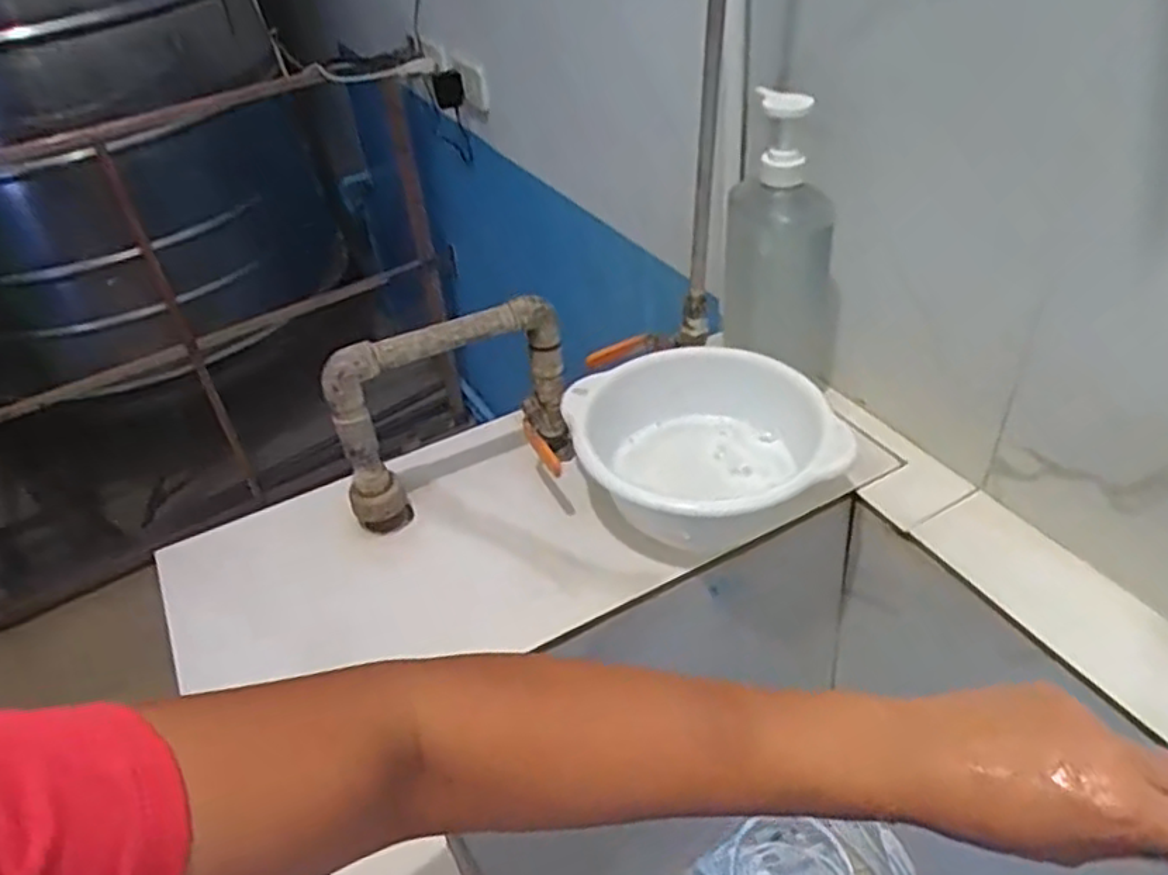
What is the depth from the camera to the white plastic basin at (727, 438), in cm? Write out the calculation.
Edge pixels: (573, 446), (857, 446)
True size across the view ≈ 23.7 cm
Apparent size = 857 − 573 = 284 px
Focal length ≈ 820 px
Depth = focal length × true size ÷ apparent size = 820 × 23.7 ÷ 284 = 68.4 cm
